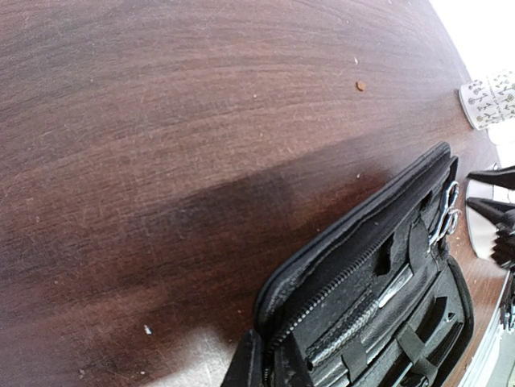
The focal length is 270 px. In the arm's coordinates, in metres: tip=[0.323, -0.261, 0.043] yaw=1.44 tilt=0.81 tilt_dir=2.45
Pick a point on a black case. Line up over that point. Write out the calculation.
Black case: pixel (368, 306)
Spot straight below the gripper: (232, 324)
Gap right in the image ≈ 0.073 m
Gap up in the image ≈ 0.005 m
Image right, in the arm's axes = (cos(yaw), sin(yaw)) = (cos(1.44), sin(1.44)) = (0.130, 0.991)
Image up, in the arm's axes = (-sin(yaw), cos(yaw)) = (-0.991, 0.130)
Move = gap right · image right + gap up · image up = 0.073 · (0.130, 0.991) + 0.005 · (-0.991, 0.130) = (0.005, 0.073) m
Goal = tip + move = (0.323, -0.261) + (0.005, 0.073) = (0.328, -0.188) m
Length of the move = √(0.005² + 0.073²) = 0.073 m
Lined up already (within 0.02 m)? 0.073 ≥ 0.02, so no
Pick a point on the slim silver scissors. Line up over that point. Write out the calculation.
Slim silver scissors: pixel (447, 221)
Spot straight below the gripper: (232, 324)
Gap right in the image ≈ 0.192 m
Gap up in the image ≈ 0.061 m
Image right, in the arm's axes = (cos(yaw), sin(yaw)) = (cos(1.44), sin(1.44)) = (0.130, 0.991)
Image up, in the arm's axes = (-sin(yaw), cos(yaw)) = (-0.991, 0.130)
Move = gap right · image right + gap up · image up = 0.192 · (0.130, 0.991) + 0.061 · (-0.991, 0.130) = (-0.035, 0.198) m
Goal = tip + move = (0.323, -0.261) + (-0.035, 0.198) = (0.288, -0.063) m
Length of the move = √((-0.035)² + 0.198²) = 0.201 m
Lined up already (within 0.02 m)? 0.201 ≥ 0.02, so no
